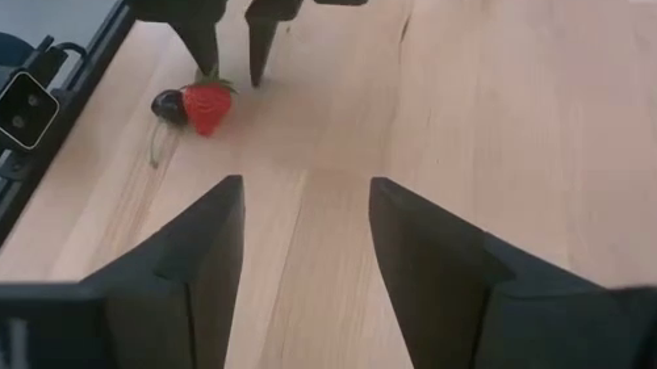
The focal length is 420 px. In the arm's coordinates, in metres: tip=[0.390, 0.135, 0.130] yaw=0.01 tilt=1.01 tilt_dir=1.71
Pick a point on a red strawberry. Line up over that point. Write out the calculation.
Red strawberry: at (206, 95)
Spot straight below the gripper: (341, 324)
Gap right in the picture ≈ -0.076 m
Gap up in the picture ≈ 0.143 m
Picture right, in the arm's axes = (cos(yaw), sin(yaw)) = (cos(0.01), sin(0.01)) = (1.000, 0.010)
Picture up, in the arm's axes = (-sin(yaw), cos(yaw)) = (-0.010, 1.000)
Move = gap right * picture right + gap up * picture up = -0.076 * (1.000, 0.010) + 0.143 * (-0.010, 1.000) = (-0.077, 0.142) m
Goal = tip + move = (0.390, 0.135) + (-0.077, 0.142) = (0.313, 0.277) m
Length of the move = sqrt((-0.077)^2 + 0.142^2) = 0.162 m
Lined up already (within 0.02 m)? 0.162 >= 0.02, so no
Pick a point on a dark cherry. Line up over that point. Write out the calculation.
Dark cherry: at (168, 107)
Spot straight below the gripper: (341, 324)
Gap right in the picture ≈ -0.105 m
Gap up in the picture ≈ 0.139 m
Picture right, in the arm's axes = (cos(yaw), sin(yaw)) = (cos(0.01), sin(0.01)) = (1.000, 0.010)
Picture up, in the arm's axes = (-sin(yaw), cos(yaw)) = (-0.010, 1.000)
Move = gap right * picture right + gap up * picture up = -0.105 * (1.000, 0.010) + 0.139 * (-0.010, 1.000) = (-0.106, 0.138) m
Goal = tip + move = (0.390, 0.135) + (-0.106, 0.138) = (0.284, 0.273) m
Length of the move = sqrt((-0.106)^2 + 0.138^2) = 0.174 m
Lined up already (within 0.02 m)? 0.174 >= 0.02, so no
